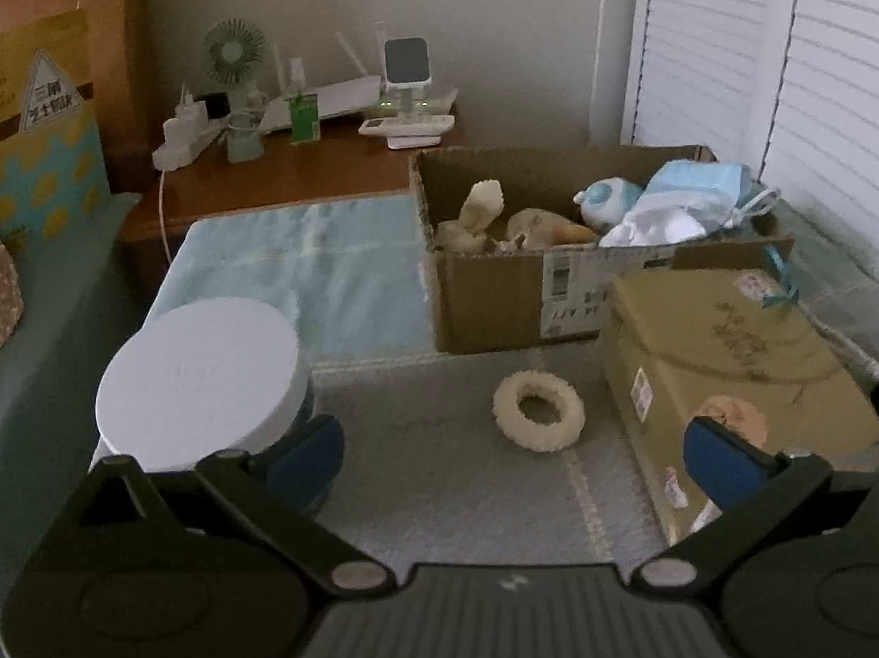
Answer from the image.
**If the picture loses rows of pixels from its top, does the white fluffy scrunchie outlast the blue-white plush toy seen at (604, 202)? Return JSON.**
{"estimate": "yes"}

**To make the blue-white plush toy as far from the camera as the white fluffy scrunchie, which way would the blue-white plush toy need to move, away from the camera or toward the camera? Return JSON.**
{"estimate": "toward the camera"}

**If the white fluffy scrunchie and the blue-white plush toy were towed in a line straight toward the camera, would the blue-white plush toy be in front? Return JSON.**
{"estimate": "no"}

